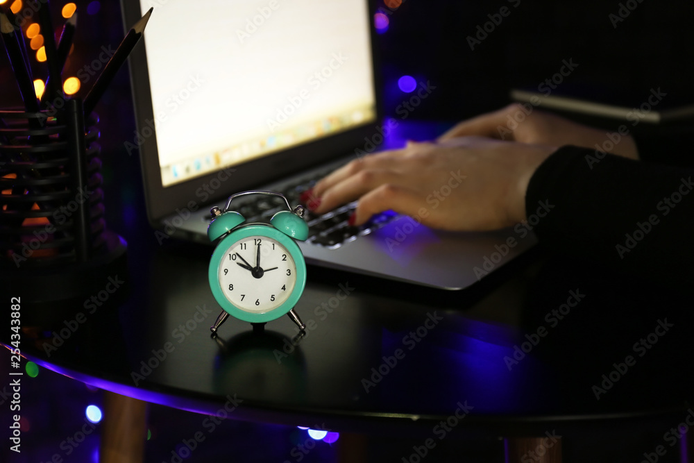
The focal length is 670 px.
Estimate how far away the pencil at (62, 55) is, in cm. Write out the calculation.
Opposite edges: (74, 13), (45, 108)
Actual size across the line of sight ≈ 10.1 cm
Size in the image = √((74 − 45)² + (108 − 13)²) = 99 px
Depth = focal length × actual size / size in the image = 670 × 10.1 / 99 = 68.4 cm
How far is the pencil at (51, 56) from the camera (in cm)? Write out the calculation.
Opposite edges: (45, 0), (55, 97)
Actual size across the line of sight ≈ 9.1 cm
Size in the image = √((55 − 45)² + (97 − 0)²) = 98 px
Depth = focal length × actual size / size in the image = 670 × 9.1 / 98 = 62.2 cm
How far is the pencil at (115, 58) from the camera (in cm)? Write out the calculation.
Opposite edges: (152, 7), (83, 112)
Actual size across the line of sight ≈ 11.8 cm
Size in the image = √((152 − 83)² + (112 − 7)²) = 126 px
Depth = focal length × actual size / size in the image = 670 × 11.8 / 126 = 62.7 cm
